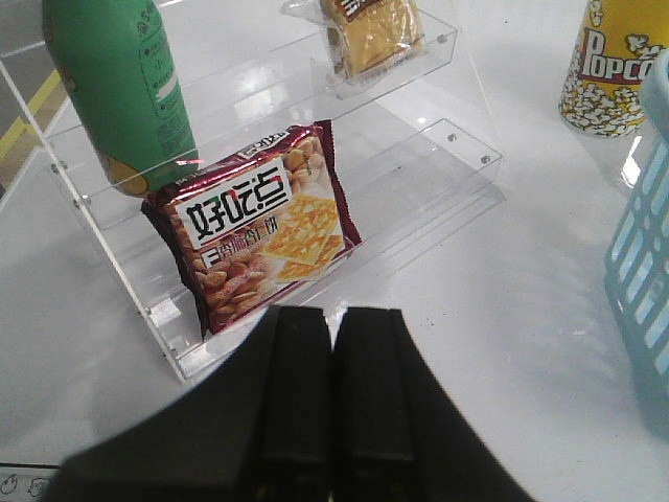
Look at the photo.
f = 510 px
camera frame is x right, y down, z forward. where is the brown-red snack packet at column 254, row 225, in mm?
[-57, -2, 359]

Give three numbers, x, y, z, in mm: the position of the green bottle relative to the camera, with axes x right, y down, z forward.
[-124, -98, 281]

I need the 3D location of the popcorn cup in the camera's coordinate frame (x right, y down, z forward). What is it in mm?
[263, -177, 471]

